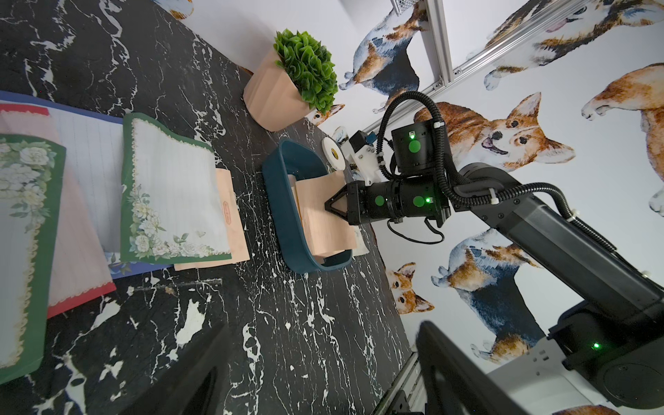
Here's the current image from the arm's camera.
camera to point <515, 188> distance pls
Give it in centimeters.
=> 27.1
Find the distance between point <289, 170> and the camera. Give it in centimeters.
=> 52.0
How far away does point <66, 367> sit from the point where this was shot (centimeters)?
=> 16.8
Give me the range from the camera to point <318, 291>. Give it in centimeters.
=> 44.2
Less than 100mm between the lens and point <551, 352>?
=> No
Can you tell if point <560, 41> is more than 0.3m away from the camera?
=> Yes
